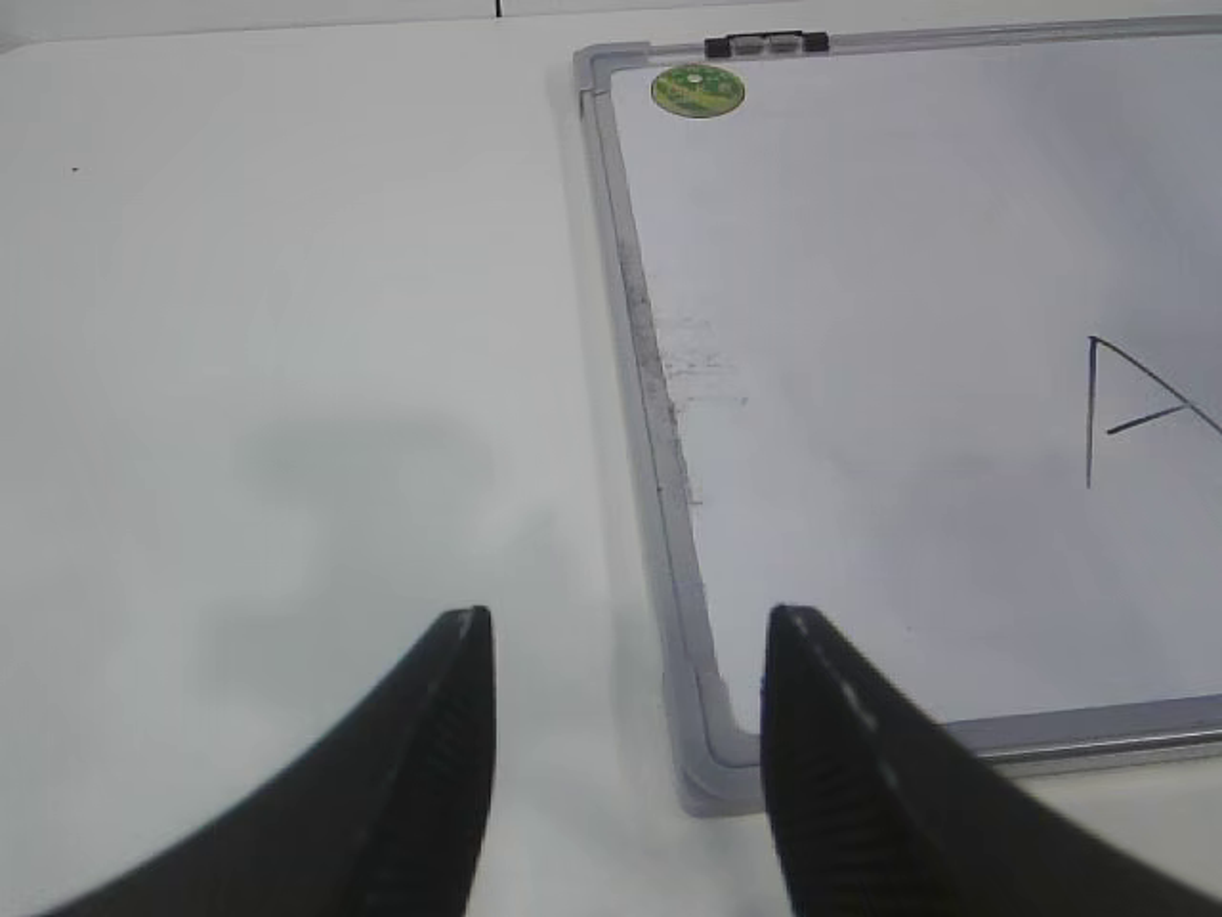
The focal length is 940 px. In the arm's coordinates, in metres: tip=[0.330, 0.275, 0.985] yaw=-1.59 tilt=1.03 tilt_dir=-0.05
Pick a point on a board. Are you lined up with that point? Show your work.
Board: pixel (640, 381)
Where the gripper would land, going straight down: below the image
Gap right in the image ≈ 0.017 m
Gap up in the image ≈ 0.212 m
Image right, in the arm's axes = (cos(yaw), sin(yaw)) = (cos(-1.59), sin(-1.59)) = (-0.019, -1.000)
Image up, in the arm's axes = (-sin(yaw), cos(yaw)) = (1.000, -0.019)
Move = gap right · image right + gap up · image up = 0.017 · (-0.019, -1.000) + 0.212 · (1.000, -0.019) = (0.212, -0.021) m
New position = tip + move = (0.330, 0.275) + (0.212, -0.021) = (0.542, 0.254) m
Distance to move = √(0.212² + (-0.021)²) = 0.213 m
Lined up (within 0.02 m)? 0.213 ≥ 0.02, so no
